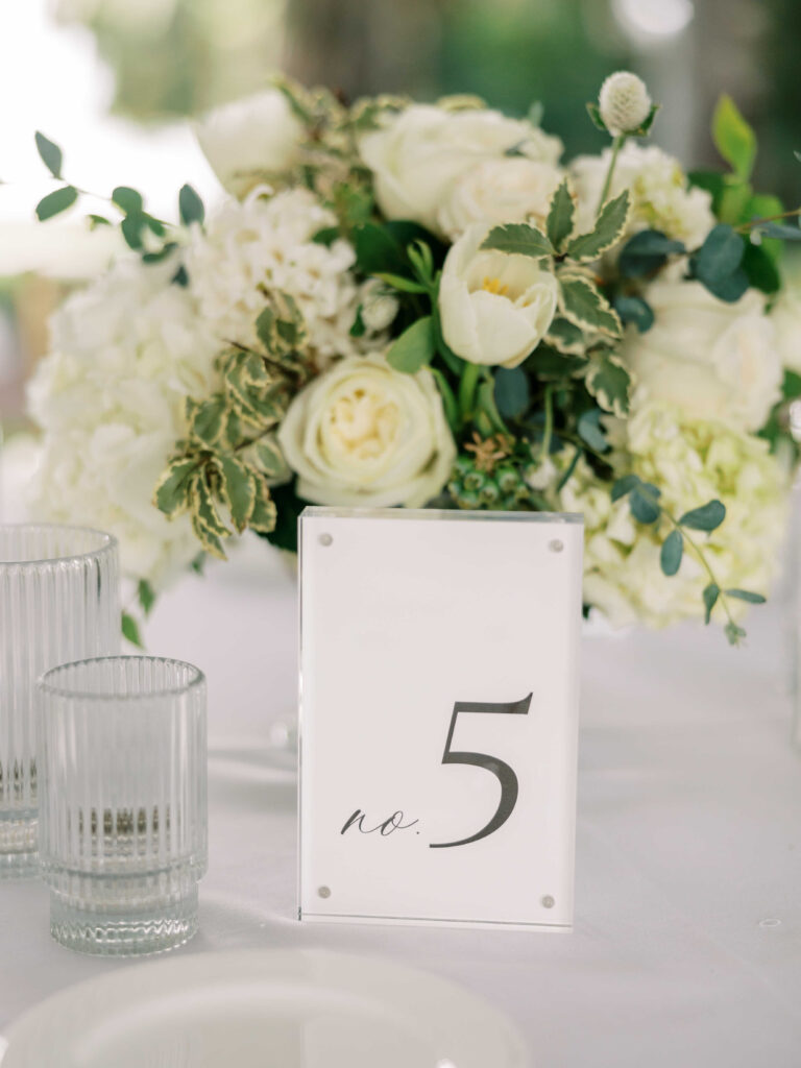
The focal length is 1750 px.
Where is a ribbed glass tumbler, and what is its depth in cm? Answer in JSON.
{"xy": [124, 802], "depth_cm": 71.4}
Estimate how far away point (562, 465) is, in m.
0.875
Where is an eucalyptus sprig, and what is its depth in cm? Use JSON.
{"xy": [123, 201], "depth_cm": 86.7}
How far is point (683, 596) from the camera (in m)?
0.886
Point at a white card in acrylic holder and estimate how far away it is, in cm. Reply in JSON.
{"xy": [440, 715], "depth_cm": 76.3}
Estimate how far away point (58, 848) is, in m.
0.722
